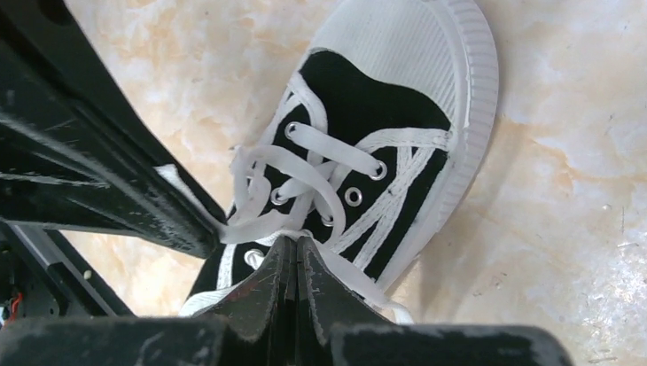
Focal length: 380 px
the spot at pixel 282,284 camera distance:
0.094 m
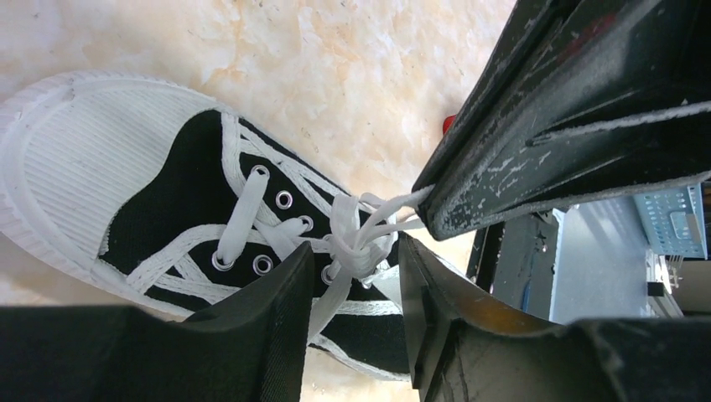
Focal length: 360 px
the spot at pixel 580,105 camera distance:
0.092 m
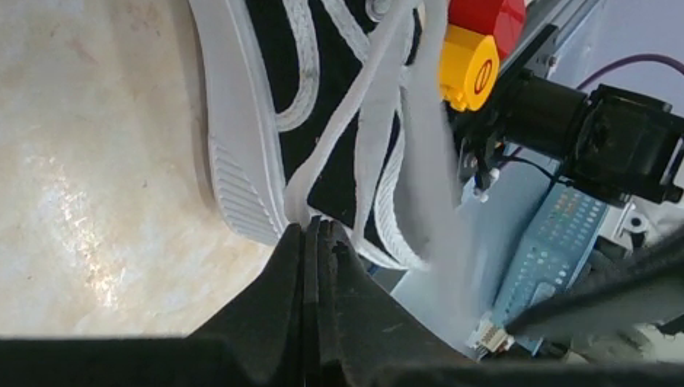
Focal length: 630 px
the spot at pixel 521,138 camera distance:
0.550 m
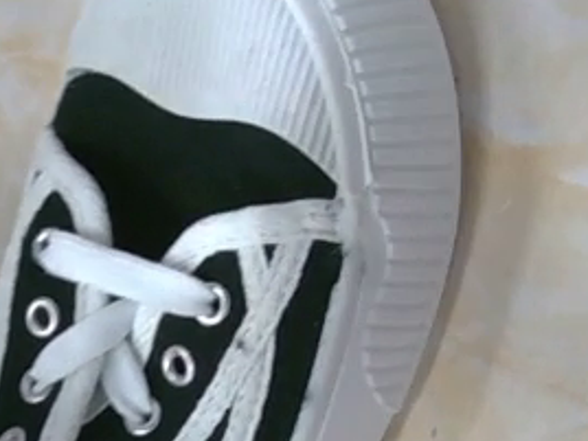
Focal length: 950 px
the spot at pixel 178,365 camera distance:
0.196 m
